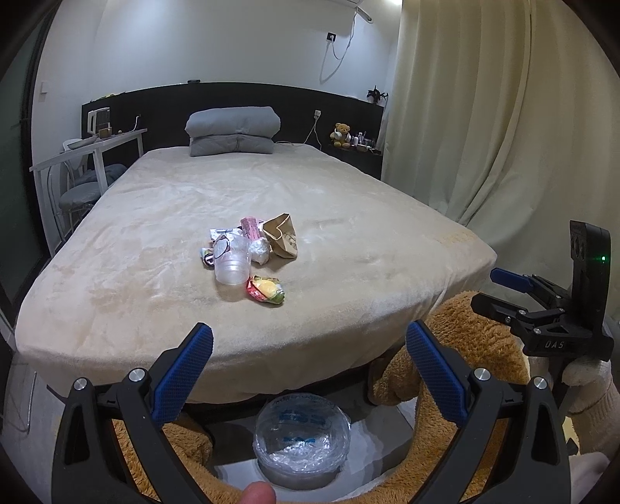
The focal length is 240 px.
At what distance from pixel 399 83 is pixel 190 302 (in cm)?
247.2

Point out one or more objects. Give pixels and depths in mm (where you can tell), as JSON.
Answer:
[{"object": "clear plastic cup", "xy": [233, 262]}, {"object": "pink packet", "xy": [250, 228], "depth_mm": 503}, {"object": "beige bed", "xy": [349, 217], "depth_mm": 736}, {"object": "brown paper bag", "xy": [281, 235], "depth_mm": 469}, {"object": "crumpled red-yellow wrapper", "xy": [266, 290], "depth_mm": 411}, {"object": "white wad", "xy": [260, 247], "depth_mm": 459}]

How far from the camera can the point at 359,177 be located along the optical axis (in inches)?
49.08

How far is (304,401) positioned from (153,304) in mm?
482

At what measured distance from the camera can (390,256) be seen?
0.579 m

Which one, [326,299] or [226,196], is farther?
[226,196]

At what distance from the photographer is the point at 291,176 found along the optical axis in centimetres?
107.1

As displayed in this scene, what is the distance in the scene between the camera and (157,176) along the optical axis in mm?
931

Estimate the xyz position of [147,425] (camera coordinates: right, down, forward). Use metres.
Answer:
(-0.051, 0.052, 0.048)

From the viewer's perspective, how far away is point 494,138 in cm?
95.6

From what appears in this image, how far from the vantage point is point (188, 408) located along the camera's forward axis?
471mm

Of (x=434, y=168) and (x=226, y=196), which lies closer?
(x=226, y=196)

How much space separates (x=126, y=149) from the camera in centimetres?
144.7

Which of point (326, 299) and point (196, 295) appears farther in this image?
point (326, 299)

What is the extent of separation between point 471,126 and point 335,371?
163.5cm

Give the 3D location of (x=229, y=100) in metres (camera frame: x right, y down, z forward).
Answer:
(-0.708, -1.370, 1.645)

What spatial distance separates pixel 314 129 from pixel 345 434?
2347 mm

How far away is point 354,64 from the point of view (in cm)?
186.2
